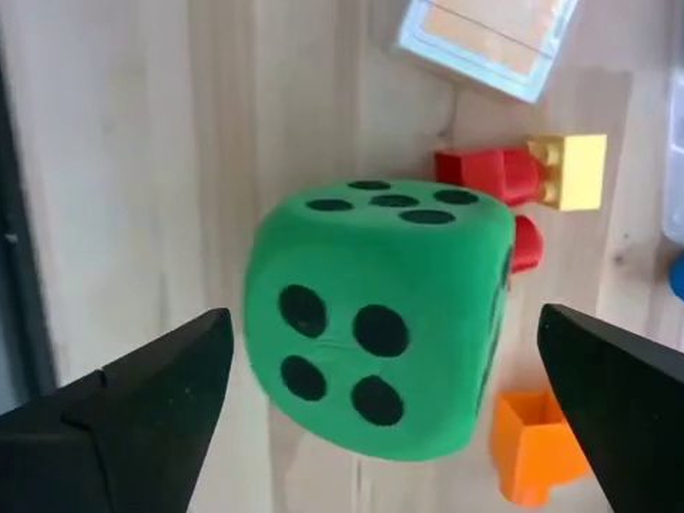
- The orange block seen at (537, 456) — how much sideways and how much up or down to line up?
- Right 8 cm and down 12 cm
- How far to the left or right of where the gripper is pointing is the red-and-yellow block seen at (570, 156)?
- Right 8 cm
- How much further along its pointing direction must the tool tip go to reach the level of the red-and-yellow block seen at (570, 156)?
- 10 cm
- Forward gap along the approach axis between gripper tips and the orange block seen at (537, 456)?
- 9 cm
